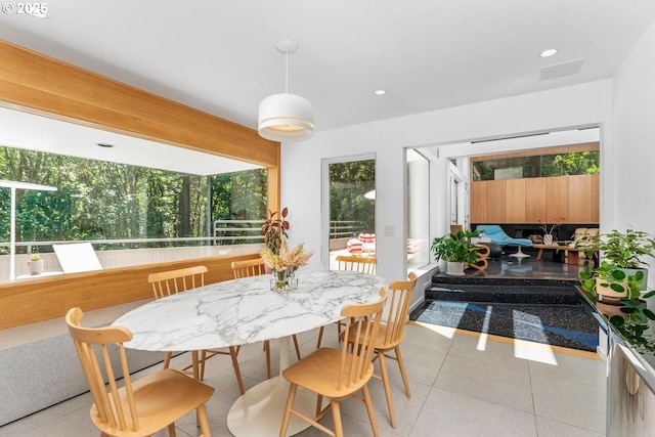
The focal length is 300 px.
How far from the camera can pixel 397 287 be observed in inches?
75.1

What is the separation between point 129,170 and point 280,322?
3203mm

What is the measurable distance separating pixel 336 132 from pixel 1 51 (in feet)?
10.9

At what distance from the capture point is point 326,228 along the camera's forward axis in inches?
177

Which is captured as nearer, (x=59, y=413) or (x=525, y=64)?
(x=59, y=413)

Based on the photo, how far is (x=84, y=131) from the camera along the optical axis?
290cm

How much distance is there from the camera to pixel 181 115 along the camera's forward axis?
133 inches

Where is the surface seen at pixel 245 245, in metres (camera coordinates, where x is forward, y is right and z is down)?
(4.52, -1.26, 0.41)

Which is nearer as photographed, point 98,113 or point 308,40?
point 308,40

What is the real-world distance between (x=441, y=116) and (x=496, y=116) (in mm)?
592

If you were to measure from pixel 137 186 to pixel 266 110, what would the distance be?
8.47 ft

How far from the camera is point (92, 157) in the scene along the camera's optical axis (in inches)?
127

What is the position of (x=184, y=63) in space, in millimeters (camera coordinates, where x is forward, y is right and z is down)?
(2533, -1225, -1326)

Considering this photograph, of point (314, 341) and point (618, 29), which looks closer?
point (618, 29)

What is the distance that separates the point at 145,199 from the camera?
3.71 meters

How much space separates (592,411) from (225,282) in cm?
283

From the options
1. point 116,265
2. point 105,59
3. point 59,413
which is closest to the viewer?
point 59,413

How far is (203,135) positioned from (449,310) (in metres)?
4.15

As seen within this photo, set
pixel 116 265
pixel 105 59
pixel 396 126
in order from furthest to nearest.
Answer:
pixel 396 126, pixel 116 265, pixel 105 59

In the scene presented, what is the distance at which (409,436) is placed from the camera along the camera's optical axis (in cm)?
180

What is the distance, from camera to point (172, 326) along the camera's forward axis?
57.8 inches

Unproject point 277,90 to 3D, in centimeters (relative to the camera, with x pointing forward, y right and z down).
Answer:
(307, -52, -133)

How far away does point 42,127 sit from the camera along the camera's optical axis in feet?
8.72
